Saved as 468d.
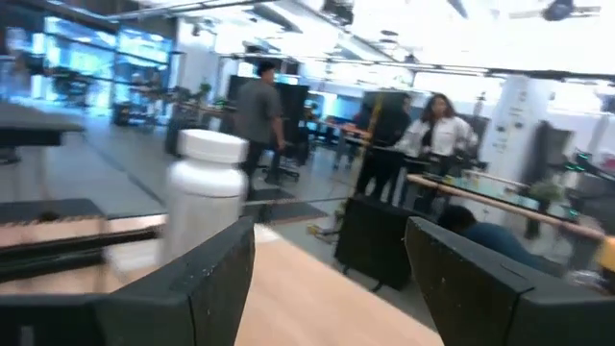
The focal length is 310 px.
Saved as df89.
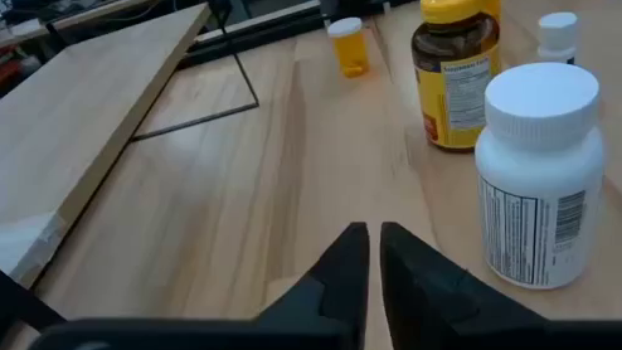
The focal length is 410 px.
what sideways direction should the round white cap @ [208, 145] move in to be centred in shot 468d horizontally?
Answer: right
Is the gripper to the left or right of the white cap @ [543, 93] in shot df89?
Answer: left
